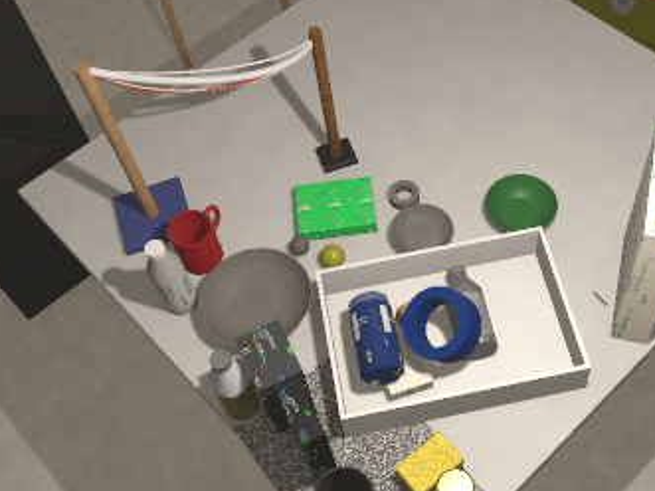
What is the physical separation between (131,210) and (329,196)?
0.361m

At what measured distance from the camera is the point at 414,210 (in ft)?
5.117

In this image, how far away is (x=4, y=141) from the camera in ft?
7.219

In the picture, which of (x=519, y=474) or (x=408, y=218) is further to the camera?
(x=408, y=218)

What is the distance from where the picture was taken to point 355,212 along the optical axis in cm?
155.9

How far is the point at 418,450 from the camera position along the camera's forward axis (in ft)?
4.277

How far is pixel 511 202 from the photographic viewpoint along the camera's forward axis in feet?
5.122

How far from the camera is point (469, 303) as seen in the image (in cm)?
132.6

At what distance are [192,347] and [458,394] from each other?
45.5 cm

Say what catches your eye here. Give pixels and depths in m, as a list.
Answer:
- bottle [171,278]: 1.426 m
- box [335,208]: 1.568 m

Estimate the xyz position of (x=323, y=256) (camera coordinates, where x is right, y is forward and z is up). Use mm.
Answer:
(-6, 1510, -18)

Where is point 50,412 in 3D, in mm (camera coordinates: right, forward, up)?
(-753, 2499, -456)

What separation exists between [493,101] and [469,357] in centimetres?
55.5

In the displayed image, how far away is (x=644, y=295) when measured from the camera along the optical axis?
127.4cm

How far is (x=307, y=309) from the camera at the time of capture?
1449 millimetres

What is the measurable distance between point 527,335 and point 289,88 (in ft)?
2.310
